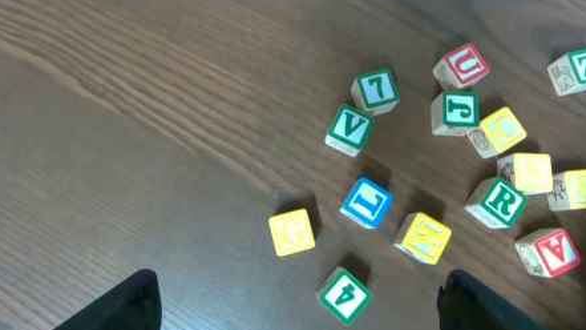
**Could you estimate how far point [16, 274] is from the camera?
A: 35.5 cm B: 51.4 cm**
A

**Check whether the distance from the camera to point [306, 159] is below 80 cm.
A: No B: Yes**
B

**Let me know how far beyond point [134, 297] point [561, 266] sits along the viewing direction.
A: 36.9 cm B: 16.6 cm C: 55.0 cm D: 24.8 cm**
D

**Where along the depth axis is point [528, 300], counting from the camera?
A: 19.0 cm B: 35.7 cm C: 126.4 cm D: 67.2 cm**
B

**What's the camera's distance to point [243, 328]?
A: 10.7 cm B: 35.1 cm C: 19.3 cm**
B

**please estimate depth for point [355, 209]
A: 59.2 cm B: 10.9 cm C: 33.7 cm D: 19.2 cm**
C

